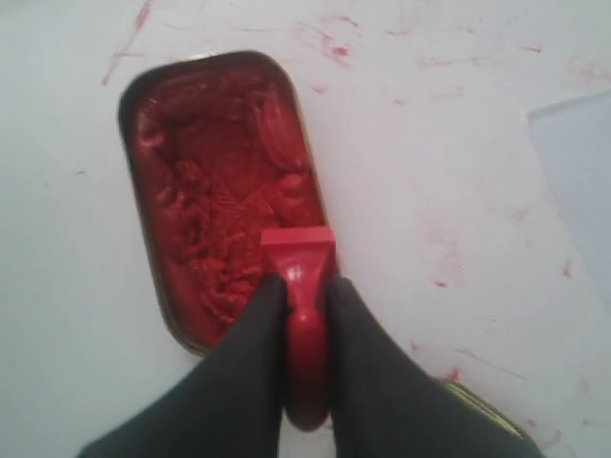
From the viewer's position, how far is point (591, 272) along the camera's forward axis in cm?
24.2

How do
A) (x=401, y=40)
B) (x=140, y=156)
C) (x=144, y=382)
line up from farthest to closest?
(x=401, y=40)
(x=144, y=382)
(x=140, y=156)

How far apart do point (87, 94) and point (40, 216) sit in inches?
2.56

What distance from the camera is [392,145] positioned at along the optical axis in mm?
245

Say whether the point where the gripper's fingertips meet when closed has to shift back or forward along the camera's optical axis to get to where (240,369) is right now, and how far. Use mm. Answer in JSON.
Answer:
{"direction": "back", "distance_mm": 37}

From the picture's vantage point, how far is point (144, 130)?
20.2cm

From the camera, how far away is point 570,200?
24.5 cm

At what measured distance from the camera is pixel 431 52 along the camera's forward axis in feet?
0.820

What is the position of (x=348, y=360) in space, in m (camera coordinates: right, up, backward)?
(0.008, -0.027, -0.084)

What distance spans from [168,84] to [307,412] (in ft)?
0.497

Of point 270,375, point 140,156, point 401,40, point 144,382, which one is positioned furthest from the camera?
point 401,40

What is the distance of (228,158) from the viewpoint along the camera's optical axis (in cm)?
21.3

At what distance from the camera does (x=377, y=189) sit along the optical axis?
0.796 ft

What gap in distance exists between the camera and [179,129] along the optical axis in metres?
0.208

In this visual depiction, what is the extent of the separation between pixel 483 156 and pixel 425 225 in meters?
0.048

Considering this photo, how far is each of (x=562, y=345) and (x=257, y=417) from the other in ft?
0.722

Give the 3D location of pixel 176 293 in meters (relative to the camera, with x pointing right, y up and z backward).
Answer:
(-0.056, -0.037, -0.205)

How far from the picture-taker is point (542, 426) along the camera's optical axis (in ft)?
0.771

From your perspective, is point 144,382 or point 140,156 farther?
point 144,382

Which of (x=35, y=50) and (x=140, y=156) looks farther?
(x=35, y=50)

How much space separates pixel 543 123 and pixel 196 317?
0.200m

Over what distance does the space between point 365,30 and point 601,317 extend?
19.1cm

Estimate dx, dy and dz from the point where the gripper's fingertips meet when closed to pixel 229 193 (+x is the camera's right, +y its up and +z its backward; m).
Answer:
(-0.033, 0.039, -0.092)

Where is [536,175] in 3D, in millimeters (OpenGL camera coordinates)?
(120, 18, -245)

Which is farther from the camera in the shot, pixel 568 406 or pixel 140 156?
pixel 568 406

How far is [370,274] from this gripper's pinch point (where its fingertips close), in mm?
123

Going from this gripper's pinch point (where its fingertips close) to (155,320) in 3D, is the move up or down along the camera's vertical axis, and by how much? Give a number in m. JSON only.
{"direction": "down", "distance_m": 0.023}
